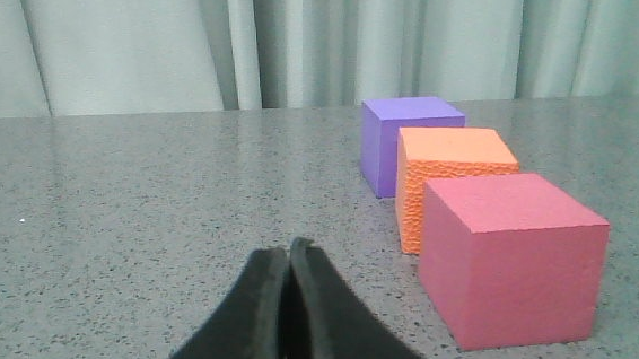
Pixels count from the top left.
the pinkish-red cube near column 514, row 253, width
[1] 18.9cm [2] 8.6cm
[2] 8.6cm
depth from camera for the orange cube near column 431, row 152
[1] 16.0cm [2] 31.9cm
[2] 31.9cm
